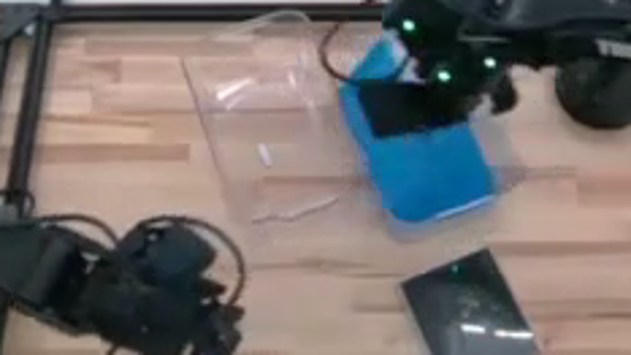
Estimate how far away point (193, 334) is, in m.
0.826
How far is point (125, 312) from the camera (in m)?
0.708
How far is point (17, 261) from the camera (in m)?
0.720
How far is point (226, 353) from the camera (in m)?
0.814
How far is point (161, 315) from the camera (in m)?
0.733
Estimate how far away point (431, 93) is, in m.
0.878
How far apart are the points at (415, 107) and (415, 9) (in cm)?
13.7
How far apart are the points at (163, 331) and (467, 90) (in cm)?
36.3
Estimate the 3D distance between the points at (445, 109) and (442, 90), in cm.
2.3
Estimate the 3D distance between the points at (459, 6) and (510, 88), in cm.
18.3
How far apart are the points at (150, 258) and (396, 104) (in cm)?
28.5
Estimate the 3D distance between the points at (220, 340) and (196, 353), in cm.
3.4
